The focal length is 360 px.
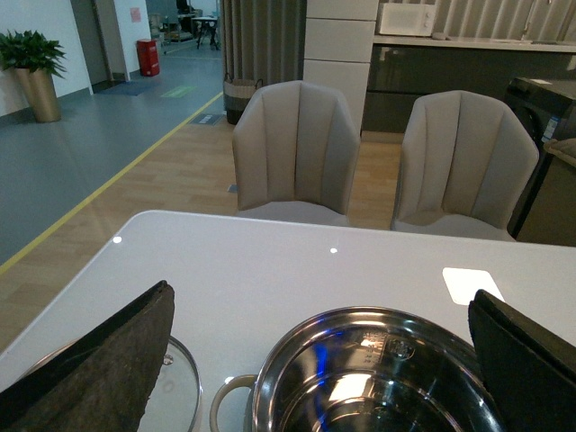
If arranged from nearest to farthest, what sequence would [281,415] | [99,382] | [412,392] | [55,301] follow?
[99,382] → [281,415] → [412,392] → [55,301]

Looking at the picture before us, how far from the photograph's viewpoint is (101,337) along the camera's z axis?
0.07 metres

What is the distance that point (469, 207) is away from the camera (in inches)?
57.42

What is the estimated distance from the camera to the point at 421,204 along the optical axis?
145.5cm

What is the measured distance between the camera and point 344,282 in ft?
2.16

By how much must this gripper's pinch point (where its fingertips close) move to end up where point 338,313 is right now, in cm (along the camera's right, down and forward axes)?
(4.7, 8.1, 29.1)

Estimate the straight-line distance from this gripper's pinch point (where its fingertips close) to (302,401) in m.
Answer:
0.32

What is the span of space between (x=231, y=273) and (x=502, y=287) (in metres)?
0.50

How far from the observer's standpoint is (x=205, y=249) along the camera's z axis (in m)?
0.73

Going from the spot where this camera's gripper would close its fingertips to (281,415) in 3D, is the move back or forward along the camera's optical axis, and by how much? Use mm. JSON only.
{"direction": "forward", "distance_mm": 233}

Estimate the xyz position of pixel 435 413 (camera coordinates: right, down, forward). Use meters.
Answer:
(0.158, 0.207, 0.381)

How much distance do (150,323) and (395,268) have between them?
2.161ft

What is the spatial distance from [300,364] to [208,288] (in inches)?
12.33

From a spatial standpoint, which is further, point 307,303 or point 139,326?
point 307,303

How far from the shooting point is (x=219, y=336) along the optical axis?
1.779 feet

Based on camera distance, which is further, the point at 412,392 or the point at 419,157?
the point at 419,157

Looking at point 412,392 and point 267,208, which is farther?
point 267,208

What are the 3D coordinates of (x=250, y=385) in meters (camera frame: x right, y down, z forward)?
(-0.035, 0.157, 0.341)

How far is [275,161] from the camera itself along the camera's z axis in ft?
4.80

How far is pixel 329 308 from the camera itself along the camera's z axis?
0.60 metres

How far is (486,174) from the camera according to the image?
1385 mm

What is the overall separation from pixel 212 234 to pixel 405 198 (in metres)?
0.87

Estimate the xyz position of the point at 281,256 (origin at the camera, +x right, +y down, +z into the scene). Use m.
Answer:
(-0.013, 0.071, 0.721)

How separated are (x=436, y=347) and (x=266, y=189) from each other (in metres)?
1.19

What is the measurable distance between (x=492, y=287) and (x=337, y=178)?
0.82m

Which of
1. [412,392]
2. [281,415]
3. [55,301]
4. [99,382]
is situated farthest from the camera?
[55,301]

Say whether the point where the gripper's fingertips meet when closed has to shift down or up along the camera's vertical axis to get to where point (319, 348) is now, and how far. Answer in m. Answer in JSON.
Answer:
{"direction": "down", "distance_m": 0.113}
